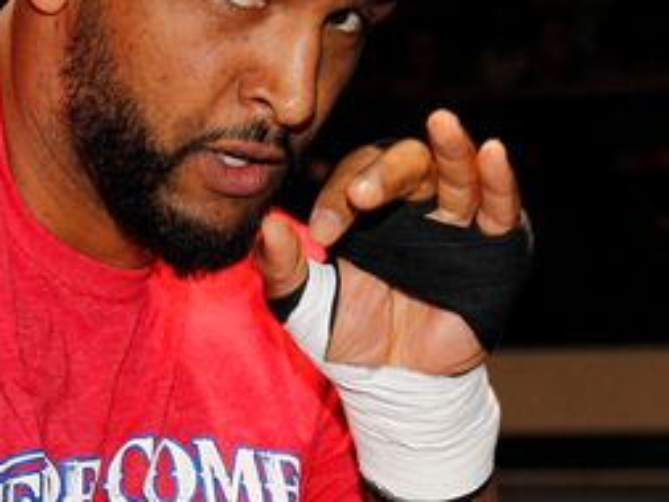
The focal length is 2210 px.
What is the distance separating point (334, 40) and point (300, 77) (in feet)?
0.27

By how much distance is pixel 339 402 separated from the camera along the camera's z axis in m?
2.40

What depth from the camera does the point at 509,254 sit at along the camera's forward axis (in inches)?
88.8

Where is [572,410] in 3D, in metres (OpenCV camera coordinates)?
(0.87, 0.59, 8.35)

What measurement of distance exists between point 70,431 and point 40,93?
33 cm

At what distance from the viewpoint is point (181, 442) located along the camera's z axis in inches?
87.0

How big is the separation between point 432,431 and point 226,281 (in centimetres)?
31

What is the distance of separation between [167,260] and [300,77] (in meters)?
0.24

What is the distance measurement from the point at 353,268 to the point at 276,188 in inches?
8.0

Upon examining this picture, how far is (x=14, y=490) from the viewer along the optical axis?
2.02 m

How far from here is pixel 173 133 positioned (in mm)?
2052

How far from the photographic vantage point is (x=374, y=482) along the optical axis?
2284mm

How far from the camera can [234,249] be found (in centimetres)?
210

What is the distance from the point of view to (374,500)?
2300 millimetres

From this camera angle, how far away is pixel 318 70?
2.04 m

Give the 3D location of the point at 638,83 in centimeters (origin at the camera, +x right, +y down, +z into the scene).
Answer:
(109, -61, 811)

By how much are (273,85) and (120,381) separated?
0.37 m

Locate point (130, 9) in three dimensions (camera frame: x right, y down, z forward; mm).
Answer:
(-189, -226, 2054)
